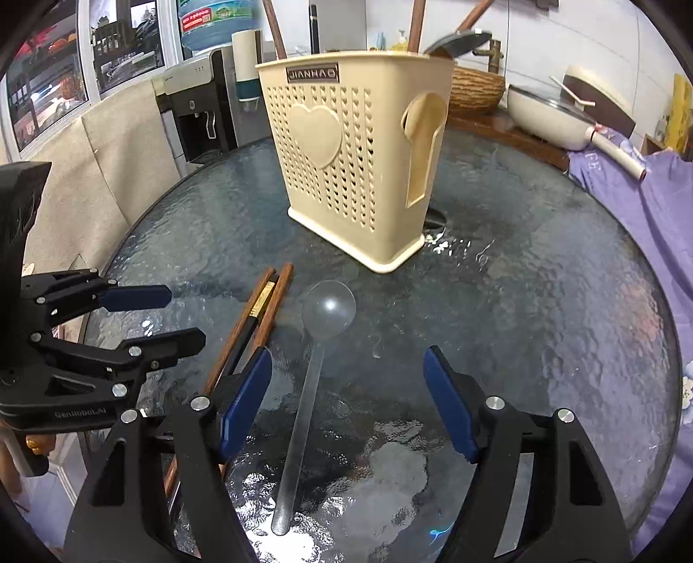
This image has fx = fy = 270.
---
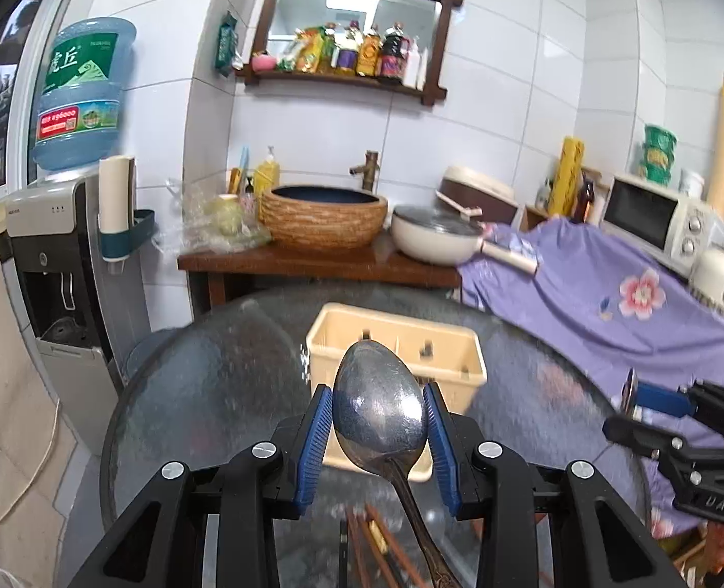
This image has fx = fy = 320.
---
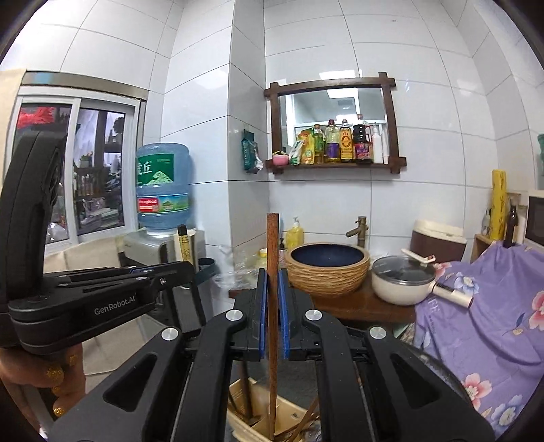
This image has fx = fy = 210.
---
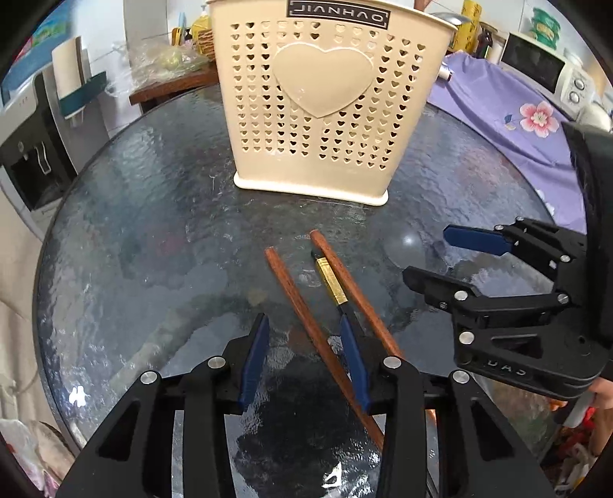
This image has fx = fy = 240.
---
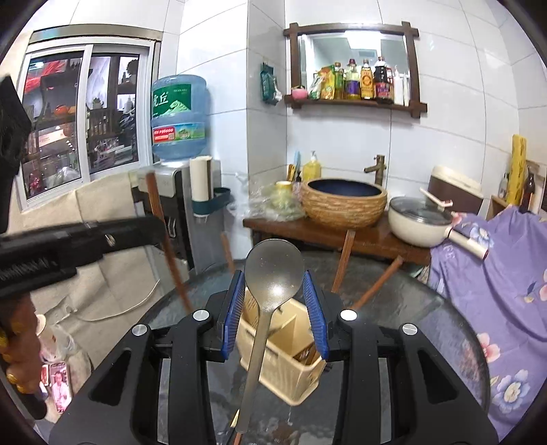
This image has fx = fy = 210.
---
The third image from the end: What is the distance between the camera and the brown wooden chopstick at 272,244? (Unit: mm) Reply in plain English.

The distance between the lens and the brown wooden chopstick at 272,244 is 121mm.

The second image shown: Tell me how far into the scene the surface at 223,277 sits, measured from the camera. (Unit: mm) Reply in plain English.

The image puts the surface at 223,277 at a depth of 798mm.

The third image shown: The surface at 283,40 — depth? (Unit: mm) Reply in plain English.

From the lens, the surface at 283,40 is about 1030mm away.

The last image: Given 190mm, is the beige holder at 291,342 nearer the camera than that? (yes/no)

No.

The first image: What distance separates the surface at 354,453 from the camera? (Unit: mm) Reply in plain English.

The camera is separated from the surface at 354,453 by 122mm.

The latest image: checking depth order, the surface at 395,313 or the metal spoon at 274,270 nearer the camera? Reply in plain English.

Measured from the camera, the closer of the surface at 395,313 and the metal spoon at 274,270 is the metal spoon at 274,270.

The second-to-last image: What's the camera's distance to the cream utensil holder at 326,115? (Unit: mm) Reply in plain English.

Along the camera's viewing axis, the cream utensil holder at 326,115 is 127mm out.

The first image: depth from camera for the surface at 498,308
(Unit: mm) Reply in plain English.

The camera is separated from the surface at 498,308 by 179mm.

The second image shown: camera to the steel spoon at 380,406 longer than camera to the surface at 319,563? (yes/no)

No.

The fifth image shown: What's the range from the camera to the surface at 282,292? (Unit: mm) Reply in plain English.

The surface at 282,292 has a depth from the camera of 116mm.

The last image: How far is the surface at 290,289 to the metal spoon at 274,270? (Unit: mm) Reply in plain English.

distance from the surface at 290,289 to the metal spoon at 274,270 is roughly 14mm

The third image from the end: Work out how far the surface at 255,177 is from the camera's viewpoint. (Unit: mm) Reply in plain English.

The distance between the lens and the surface at 255,177 is 1102mm.

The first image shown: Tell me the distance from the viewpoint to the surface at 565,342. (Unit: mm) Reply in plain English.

In camera coordinates, the surface at 565,342 has a depth of 151mm.

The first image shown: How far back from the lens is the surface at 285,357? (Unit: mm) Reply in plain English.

Looking through the camera, the surface at 285,357 is about 164mm away.

